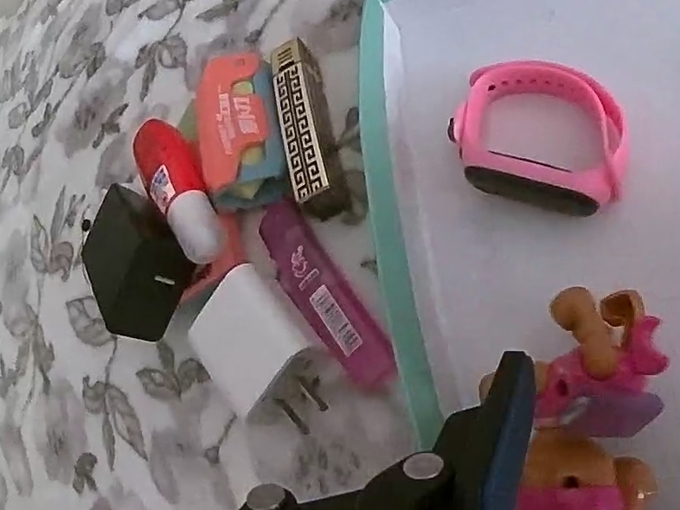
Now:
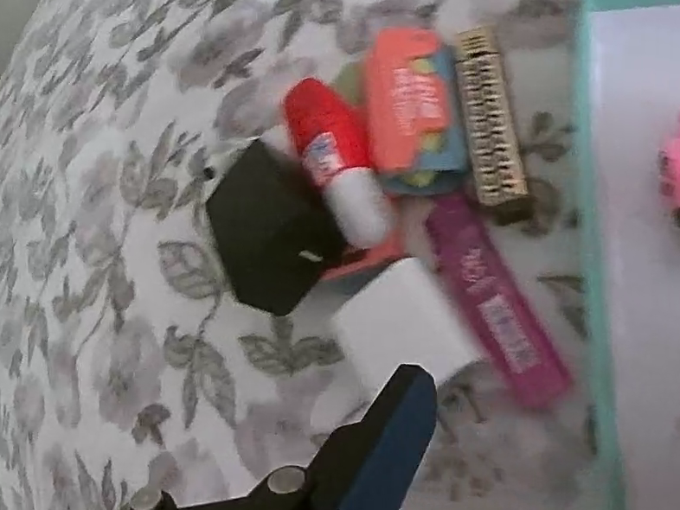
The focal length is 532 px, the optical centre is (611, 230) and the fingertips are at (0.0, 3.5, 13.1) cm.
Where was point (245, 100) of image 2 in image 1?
[117, 154]
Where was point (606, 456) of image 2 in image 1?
[416, 427]
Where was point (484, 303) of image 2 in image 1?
[312, 296]
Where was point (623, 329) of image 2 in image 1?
[436, 299]
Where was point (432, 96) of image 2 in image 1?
[249, 113]
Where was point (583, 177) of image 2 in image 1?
[370, 160]
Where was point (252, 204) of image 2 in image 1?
[112, 245]
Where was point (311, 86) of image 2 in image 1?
[151, 127]
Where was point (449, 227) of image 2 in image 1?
[277, 231]
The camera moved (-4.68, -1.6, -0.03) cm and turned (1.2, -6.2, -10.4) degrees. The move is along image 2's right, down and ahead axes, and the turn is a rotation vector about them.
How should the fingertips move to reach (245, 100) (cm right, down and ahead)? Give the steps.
Match in image 1: (117, 154)
Lens distortion: too large to triangulate
Estimated depth ≈ 22.8 cm
Right of the camera ≈ -19.5 cm
Down from the camera ≈ -6.9 cm
Offset = (right, down, depth) - fingertips = (-19.5, -6.9, 22.8) - (0.0, 3.5, 13.1) = (-19.5, -10.4, 9.7) cm
Between the fingers? no
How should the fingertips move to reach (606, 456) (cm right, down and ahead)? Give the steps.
Match in image 1: (416, 427)
Lens distortion: too large to triangulate
Estimated depth ≈ 14.3 cm
Right of the camera ≈ -0.1 cm
Down from the camera ≈ 6.5 cm
Offset = (right, down, depth) - fingertips = (-0.1, 6.5, 14.3) - (0.0, 3.5, 13.1) = (-0.1, 3.0, 1.2) cm
Between the fingers? no
